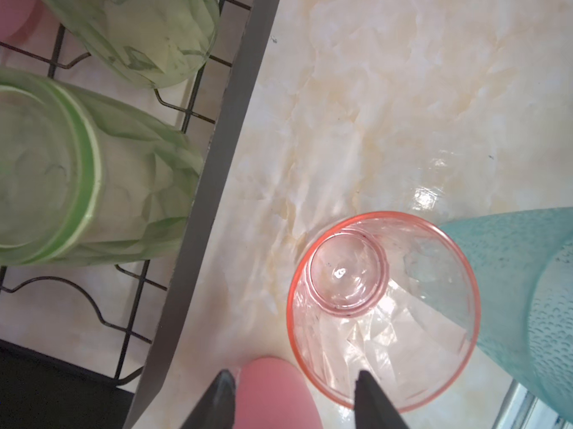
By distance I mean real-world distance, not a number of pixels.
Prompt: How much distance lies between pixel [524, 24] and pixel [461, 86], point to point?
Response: 60 mm.

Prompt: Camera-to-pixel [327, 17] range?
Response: 208 mm.

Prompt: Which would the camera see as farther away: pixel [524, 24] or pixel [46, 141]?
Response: Pixel [524, 24].

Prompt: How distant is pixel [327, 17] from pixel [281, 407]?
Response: 238 mm.

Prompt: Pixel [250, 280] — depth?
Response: 211 mm.

